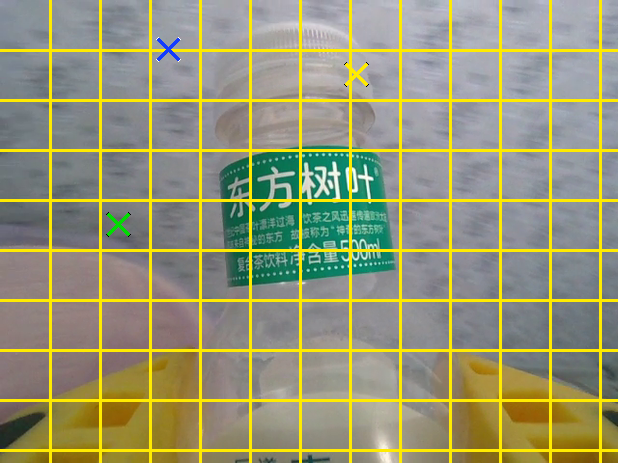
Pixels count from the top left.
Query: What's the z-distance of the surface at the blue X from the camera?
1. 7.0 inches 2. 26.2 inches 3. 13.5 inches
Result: 3. 13.5 inches
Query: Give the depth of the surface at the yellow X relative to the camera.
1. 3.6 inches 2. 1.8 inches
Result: 1. 3.6 inches
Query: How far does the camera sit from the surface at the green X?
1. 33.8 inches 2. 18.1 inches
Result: 2. 18.1 inches
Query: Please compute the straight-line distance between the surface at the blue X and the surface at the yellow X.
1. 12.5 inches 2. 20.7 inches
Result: 1. 12.5 inches
